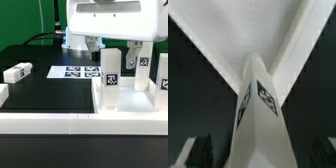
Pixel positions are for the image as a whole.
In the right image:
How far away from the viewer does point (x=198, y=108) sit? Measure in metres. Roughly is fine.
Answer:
0.20 metres.
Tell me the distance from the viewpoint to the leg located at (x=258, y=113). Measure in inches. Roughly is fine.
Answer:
3 inches.
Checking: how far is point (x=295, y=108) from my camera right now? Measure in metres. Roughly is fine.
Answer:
0.21 metres.
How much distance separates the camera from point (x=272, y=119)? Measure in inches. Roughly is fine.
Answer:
3 inches.
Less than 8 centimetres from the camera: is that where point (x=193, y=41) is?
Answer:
No.
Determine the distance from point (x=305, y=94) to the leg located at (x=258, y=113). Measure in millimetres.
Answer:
156 millimetres.
